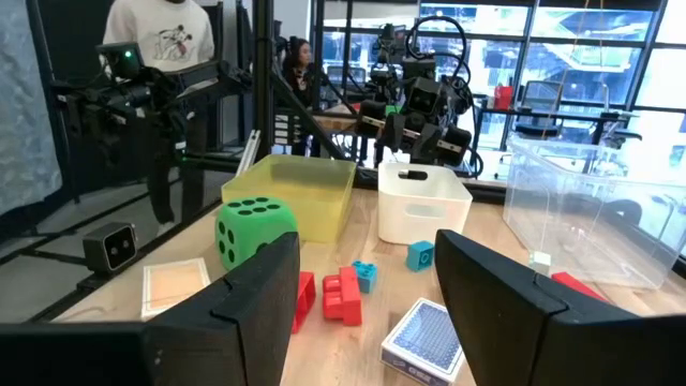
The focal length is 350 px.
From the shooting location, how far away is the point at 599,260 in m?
0.445

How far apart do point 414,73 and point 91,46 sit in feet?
9.450

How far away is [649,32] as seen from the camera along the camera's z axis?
386.1cm

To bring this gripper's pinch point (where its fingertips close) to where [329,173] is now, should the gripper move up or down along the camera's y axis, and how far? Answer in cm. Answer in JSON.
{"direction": "up", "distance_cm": 5.7}

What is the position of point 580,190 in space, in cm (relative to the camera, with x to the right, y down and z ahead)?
(28.3, -0.1, 40.9)

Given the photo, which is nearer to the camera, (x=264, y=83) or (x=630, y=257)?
(x=630, y=257)

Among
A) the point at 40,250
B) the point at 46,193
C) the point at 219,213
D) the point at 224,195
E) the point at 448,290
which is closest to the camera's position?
the point at 448,290

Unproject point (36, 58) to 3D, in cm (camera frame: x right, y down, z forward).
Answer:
(-192.7, -84.0, 219.3)

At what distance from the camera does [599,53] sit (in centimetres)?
401.7

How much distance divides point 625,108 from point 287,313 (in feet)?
17.701

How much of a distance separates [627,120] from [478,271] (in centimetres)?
539.9

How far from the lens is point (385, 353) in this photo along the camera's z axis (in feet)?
1.007

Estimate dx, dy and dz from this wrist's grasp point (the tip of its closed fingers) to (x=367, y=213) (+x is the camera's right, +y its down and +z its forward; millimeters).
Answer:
(38, 23, 533)

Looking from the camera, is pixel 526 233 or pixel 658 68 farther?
pixel 658 68

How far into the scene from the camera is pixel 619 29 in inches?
153.84

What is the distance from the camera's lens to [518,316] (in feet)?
0.215

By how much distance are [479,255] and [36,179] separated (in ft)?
9.631

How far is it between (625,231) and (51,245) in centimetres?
267.4

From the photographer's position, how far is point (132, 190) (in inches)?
121.12

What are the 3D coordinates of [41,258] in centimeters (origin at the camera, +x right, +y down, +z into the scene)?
(-167.0, 38.0, 192.7)

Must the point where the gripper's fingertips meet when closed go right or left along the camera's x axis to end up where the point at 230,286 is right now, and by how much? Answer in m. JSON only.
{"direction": "left", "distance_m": 0.032}

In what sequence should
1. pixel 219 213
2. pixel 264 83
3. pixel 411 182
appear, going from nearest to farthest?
pixel 219 213 < pixel 411 182 < pixel 264 83

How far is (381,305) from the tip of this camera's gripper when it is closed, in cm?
30.3

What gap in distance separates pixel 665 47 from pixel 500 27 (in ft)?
5.900

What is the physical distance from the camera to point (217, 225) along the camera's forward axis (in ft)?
1.402

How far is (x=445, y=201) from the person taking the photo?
0.496m

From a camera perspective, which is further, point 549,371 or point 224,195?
point 224,195
